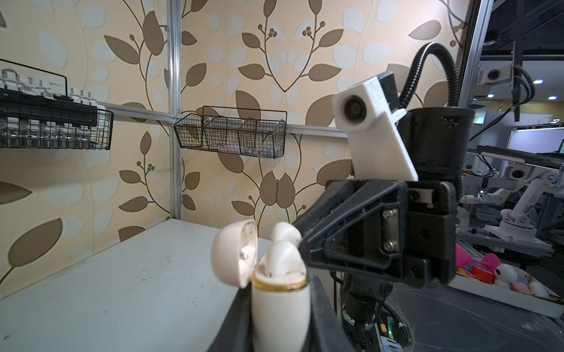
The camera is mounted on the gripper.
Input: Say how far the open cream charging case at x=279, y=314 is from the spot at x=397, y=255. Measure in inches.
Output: 4.2
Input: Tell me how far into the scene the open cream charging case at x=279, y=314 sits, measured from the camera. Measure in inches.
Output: 2.5
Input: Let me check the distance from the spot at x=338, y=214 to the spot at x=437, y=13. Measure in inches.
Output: 31.1
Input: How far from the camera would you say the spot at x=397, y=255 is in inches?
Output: 5.3
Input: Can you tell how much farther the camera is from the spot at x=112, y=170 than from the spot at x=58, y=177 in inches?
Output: 4.9
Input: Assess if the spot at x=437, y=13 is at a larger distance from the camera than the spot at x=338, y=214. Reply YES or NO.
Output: YES.
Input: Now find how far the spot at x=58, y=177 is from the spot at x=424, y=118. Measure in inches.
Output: 31.4
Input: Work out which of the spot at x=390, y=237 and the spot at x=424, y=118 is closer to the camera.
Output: spot at x=390, y=237
